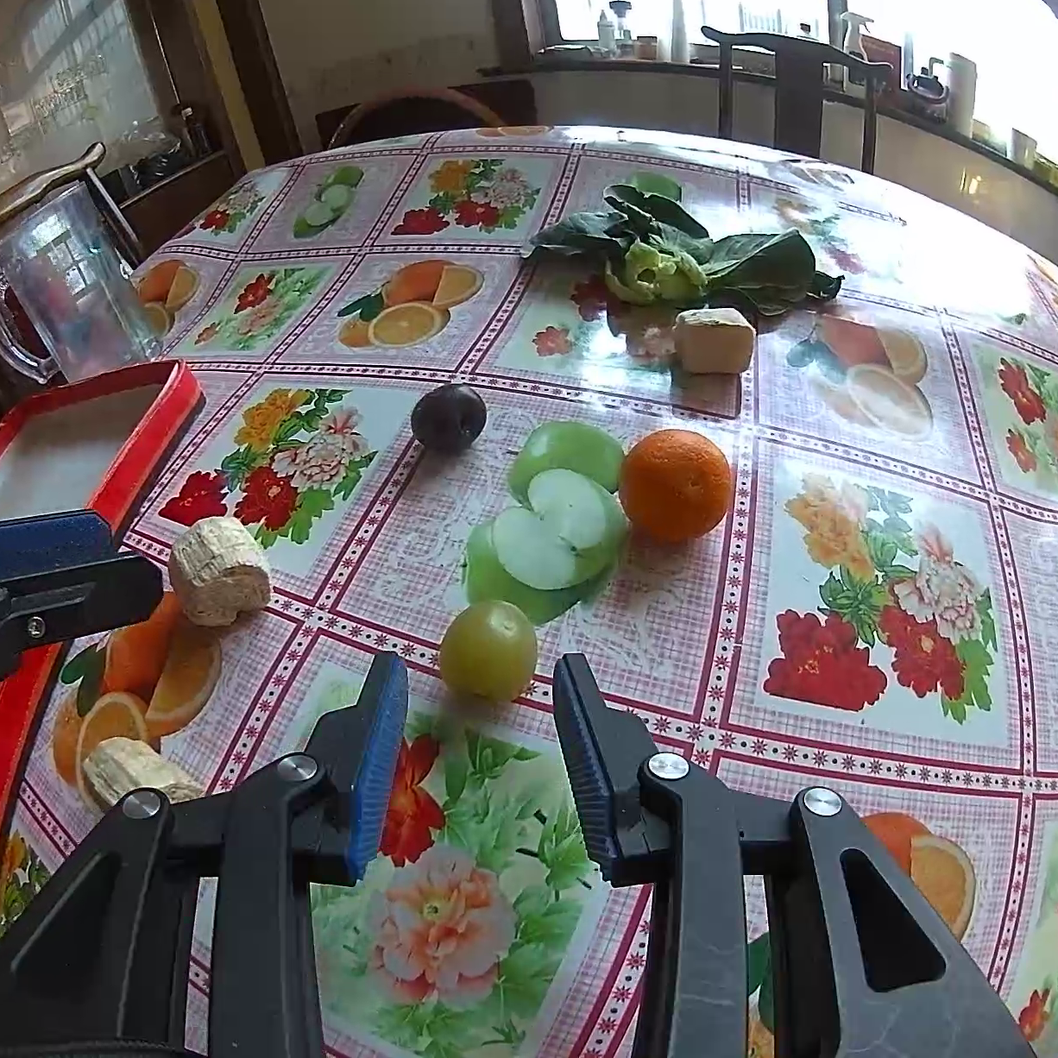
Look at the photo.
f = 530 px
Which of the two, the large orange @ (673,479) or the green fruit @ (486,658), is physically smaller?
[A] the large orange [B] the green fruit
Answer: B
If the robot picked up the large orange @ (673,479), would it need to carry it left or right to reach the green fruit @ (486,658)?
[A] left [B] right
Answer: A
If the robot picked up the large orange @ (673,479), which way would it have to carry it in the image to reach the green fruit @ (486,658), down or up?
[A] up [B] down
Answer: B
